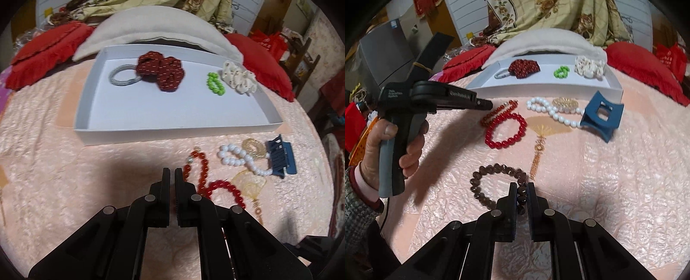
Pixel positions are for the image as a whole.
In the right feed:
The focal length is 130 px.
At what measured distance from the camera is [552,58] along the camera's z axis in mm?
316

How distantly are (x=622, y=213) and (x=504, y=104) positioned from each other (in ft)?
0.801

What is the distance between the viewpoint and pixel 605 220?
0.097m

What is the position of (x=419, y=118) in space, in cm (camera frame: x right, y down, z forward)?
(-11.9, -4.1, 12.3)

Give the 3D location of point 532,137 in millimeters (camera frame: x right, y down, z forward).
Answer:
(19, -21, 177)

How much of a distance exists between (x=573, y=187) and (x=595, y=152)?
5.4 centimetres

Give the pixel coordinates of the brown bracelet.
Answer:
(496,185)

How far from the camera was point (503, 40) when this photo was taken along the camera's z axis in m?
0.626

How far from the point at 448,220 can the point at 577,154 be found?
6.90 inches

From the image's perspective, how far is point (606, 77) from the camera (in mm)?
240

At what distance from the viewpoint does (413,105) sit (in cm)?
9.6

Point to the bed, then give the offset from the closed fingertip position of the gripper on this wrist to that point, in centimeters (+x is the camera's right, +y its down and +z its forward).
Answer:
[625, 172], offset (12.3, -1.4, -1.3)

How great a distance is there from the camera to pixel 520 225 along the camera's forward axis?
11.5cm

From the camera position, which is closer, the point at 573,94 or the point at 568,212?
the point at 568,212

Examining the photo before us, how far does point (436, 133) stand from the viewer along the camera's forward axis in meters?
0.243

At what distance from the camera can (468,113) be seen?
10.01 inches

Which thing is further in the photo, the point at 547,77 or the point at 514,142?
the point at 547,77

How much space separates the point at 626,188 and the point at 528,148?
0.131m

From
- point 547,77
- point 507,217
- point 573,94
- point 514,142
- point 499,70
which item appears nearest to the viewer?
point 507,217
